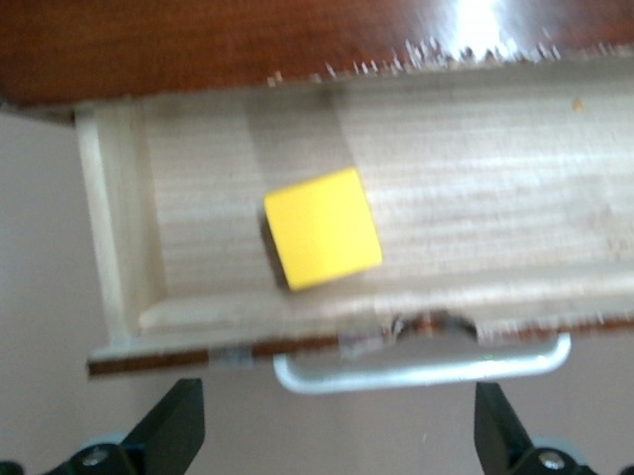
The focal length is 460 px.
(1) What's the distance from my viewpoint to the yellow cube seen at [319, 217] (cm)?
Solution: 22.9 centimeters
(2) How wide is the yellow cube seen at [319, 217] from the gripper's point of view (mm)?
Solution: 49 millimeters
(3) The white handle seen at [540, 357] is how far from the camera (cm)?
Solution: 26.1 centimeters
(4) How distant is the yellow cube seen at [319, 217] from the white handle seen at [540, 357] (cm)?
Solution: 14.8 centimeters
